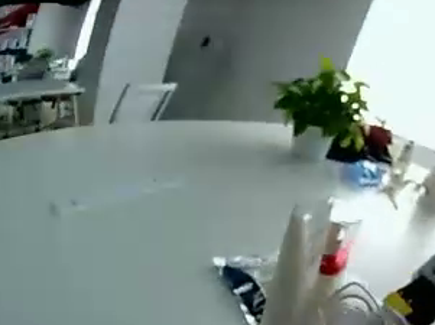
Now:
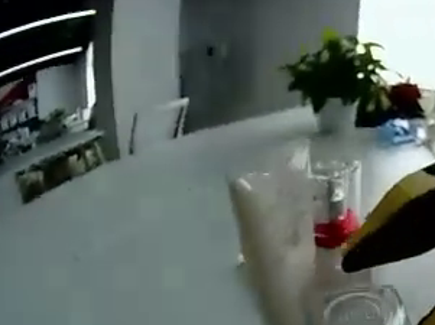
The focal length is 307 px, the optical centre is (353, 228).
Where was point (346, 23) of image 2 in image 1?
[341, 52]
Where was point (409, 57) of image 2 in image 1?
[392, 98]
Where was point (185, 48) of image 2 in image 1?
[183, 31]
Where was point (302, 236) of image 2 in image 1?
[313, 261]
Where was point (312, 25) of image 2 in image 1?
[310, 45]
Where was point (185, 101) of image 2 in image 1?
[173, 87]
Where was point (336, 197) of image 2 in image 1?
[338, 236]
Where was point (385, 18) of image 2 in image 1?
[379, 58]
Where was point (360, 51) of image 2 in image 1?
[351, 89]
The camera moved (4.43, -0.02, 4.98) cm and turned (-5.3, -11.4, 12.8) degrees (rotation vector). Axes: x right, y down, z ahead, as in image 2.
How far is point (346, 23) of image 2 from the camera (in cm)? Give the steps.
Same point in image 1: (341, 52)
Lens distortion: too large to triangulate
Depth ≈ 203.9 cm
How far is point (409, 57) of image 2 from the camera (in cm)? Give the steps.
Same point in image 1: (392, 98)
Lens distortion: too large to triangulate
Depth ≈ 203.9 cm
